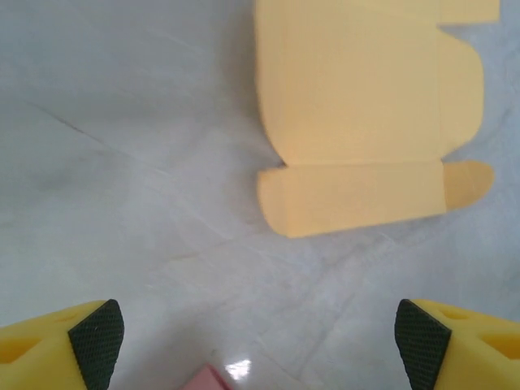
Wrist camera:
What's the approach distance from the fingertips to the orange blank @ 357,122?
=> 0.136 m
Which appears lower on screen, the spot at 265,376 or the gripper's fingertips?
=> the spot at 265,376
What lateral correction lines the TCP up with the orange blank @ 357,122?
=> right: 0.065 m
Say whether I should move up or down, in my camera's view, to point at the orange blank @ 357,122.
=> up
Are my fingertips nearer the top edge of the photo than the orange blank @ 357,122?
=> no
